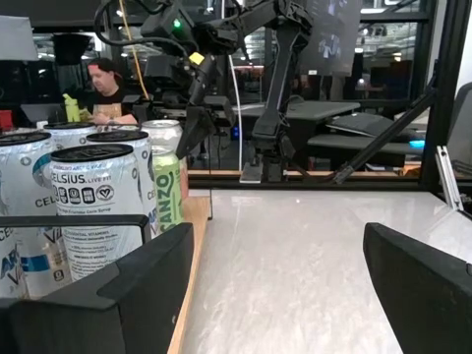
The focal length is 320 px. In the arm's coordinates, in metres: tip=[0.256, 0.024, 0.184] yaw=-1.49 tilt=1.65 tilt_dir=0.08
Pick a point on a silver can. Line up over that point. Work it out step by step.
Silver can: pixel (21, 151)
Spot straight below the gripper: below the picture
Gap right in the picture ≈ -0.205 m
Gap up in the picture ≈ 0.165 m
Picture right, in the arm's axes = (cos(yaw), sin(yaw)) = (cos(-1.49), sin(-1.49)) = (0.081, -0.997)
Picture up, in the arm's axes = (-sin(yaw), cos(yaw)) = (0.997, 0.081)
Move = gap right × picture right + gap up × picture up = -0.205 × (0.081, -0.997) + 0.165 × (0.997, 0.081) = (0.148, 0.218) m
Target = tip + move = (0.256, 0.024) + (0.148, 0.218) = (0.404, 0.242) m
Length of the move = √(0.148² + 0.218²) = 0.263 m
Lined up before moving (within 0.02 m)? 0.263 ≥ 0.02, so no
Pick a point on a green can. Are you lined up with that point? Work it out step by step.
Green can: pixel (164, 158)
Spot straight below the gripper: below the picture
Gap right in the picture ≈ -0.110 m
Gap up in the picture ≈ 0.269 m
Picture right, in the arm's axes = (cos(yaw), sin(yaw)) = (cos(-1.49), sin(-1.49)) = (0.081, -0.997)
Picture up, in the arm's axes = (-sin(yaw), cos(yaw)) = (0.997, 0.081)
Move = gap right × picture right + gap up × picture up = -0.110 × (0.081, -0.997) + 0.269 × (0.997, 0.081) = (0.259, 0.131) m
Target = tip + move = (0.256, 0.024) + (0.259, 0.131) = (0.515, 0.155) m
Length of the move = √(0.259² + 0.131²) = 0.290 m
Lined up (within 0.02 m)? 0.290 ≥ 0.02, so no
